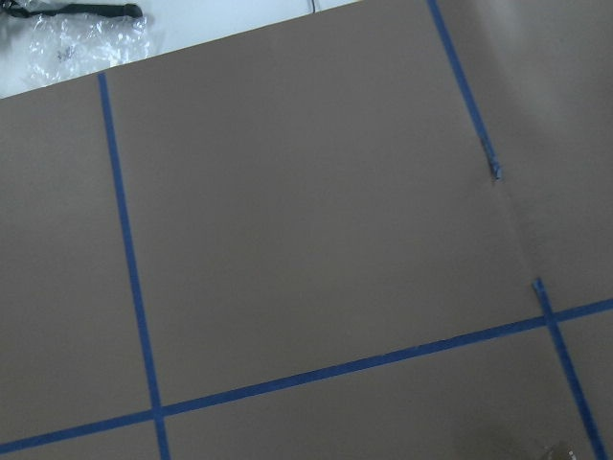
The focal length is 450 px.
<question>Is pixel [160, 130] less than 36 cm from the camera?</question>
<answer>no</answer>
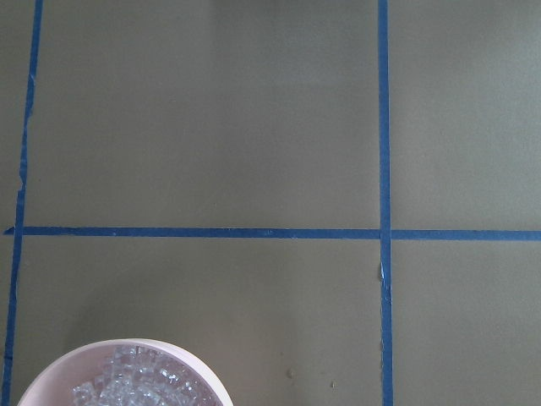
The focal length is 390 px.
<question>Is pixel [474, 149] less than 20 cm from the camera?</question>
<answer>no</answer>
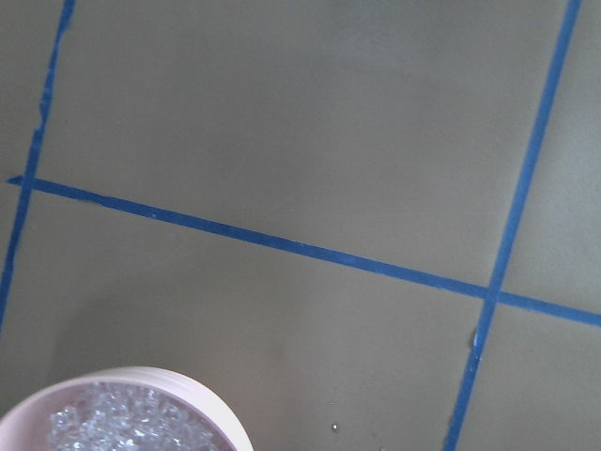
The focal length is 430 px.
<question>Is pixel [313, 95] less than 70 cm from the camera?</question>
<answer>yes</answer>
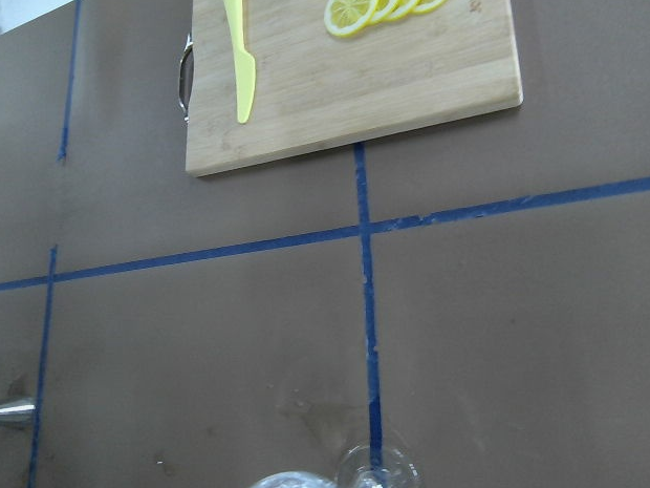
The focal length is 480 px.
<question>Is pixel [197, 470] less than 20 cm from the camera?</question>
<answer>no</answer>
